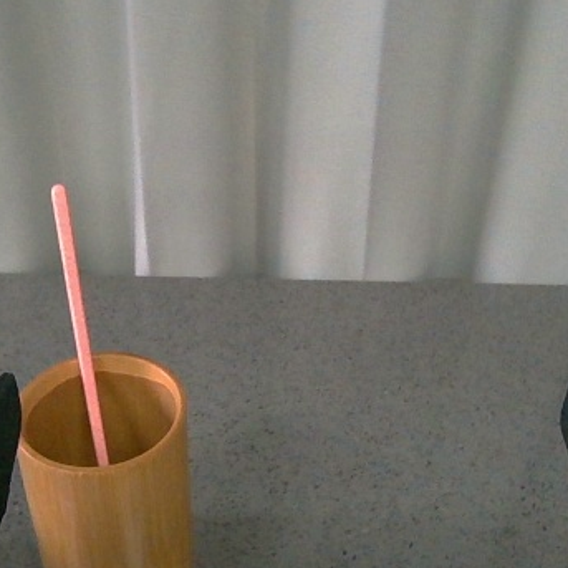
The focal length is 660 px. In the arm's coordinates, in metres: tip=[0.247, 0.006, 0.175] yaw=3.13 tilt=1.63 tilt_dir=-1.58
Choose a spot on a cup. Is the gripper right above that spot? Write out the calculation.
Cup: at (111, 525)
Spot straight below the gripper: below the image
Offset right in the image: about -0.063 m
Offset up in the image: about 0.124 m
Image right, in the arm's axes = (cos(yaw), sin(yaw)) = (cos(3.13), sin(3.13)) = (-1.000, 0.012)
Image up, in the arm's axes = (-sin(yaw), cos(yaw)) = (-0.012, -1.000)
Move = offset right * image right + offset up * image up = -0.063 * (-1.000, 0.012) + 0.124 * (-0.012, -1.000) = (0.062, -0.125) m
Goal = tip + move = (0.247, 0.006) + (0.062, -0.125) = (0.309, -0.119) m
Length of the move = sqrt(0.062^2 + (-0.125)^2) = 0.140 m
Lined up (within 0.02 m)? 0.140 >= 0.02, so no
